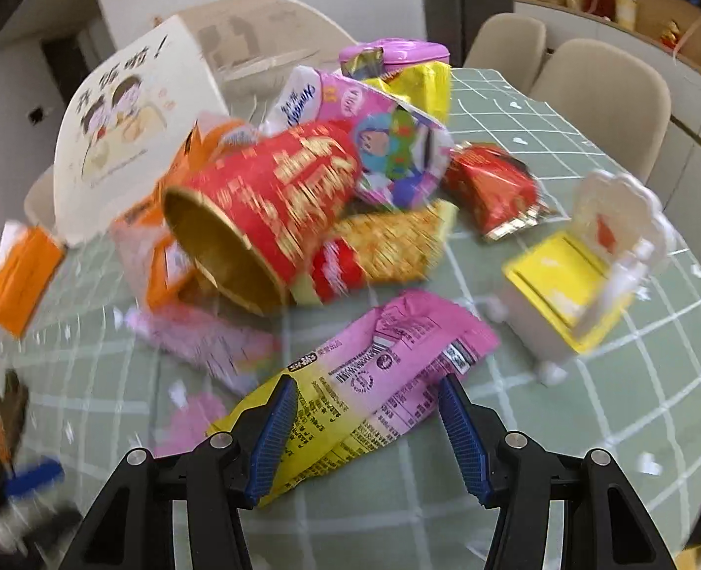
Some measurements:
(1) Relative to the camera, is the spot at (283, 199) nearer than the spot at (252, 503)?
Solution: No.
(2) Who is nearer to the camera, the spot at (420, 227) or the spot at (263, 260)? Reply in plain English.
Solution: The spot at (263, 260) is closer to the camera.
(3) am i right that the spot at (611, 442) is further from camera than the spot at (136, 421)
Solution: No.
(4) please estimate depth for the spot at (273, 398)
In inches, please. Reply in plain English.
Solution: Looks like 3.9 inches.
